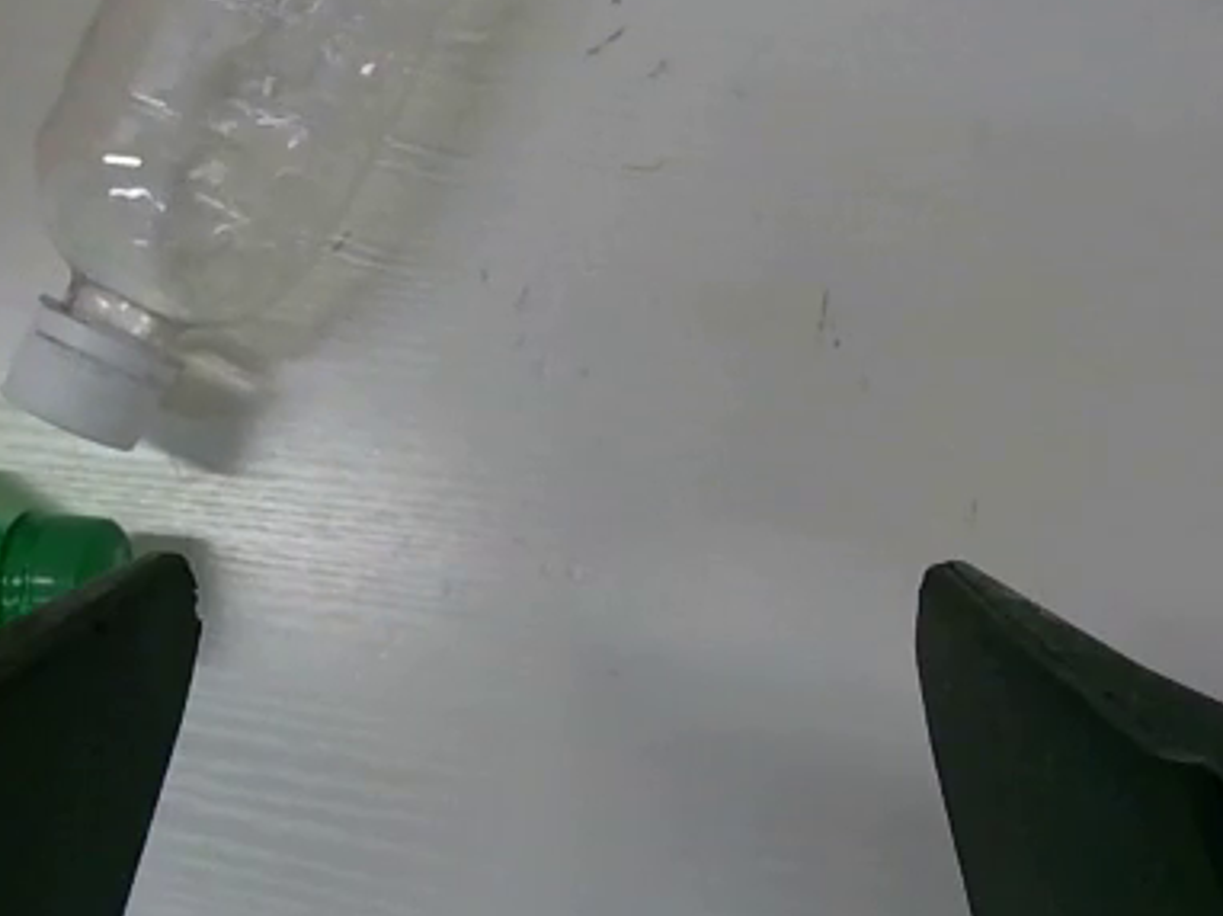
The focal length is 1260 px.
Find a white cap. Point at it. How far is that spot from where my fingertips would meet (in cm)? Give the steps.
Where the fingertips would meet: pixel (549, 588), depth ~ 14.9 cm
White cap: pixel (91, 379), depth ~ 26.3 cm
Forward = object depth - fingertip depth = 26.3 - 14.9 = 11.4 cm
Right of the fingertips ~ -10.1 cm
Down from the fingertips ~ -2.9 cm
Straight-line distance = sqrt(forward**2 + right**2 + down**2) = sqrt(11.4**2 + (-10.1)**2 + (-2.9)**2) = 15.5 cm
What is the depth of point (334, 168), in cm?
30.4
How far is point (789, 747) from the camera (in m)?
0.275
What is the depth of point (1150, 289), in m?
0.285
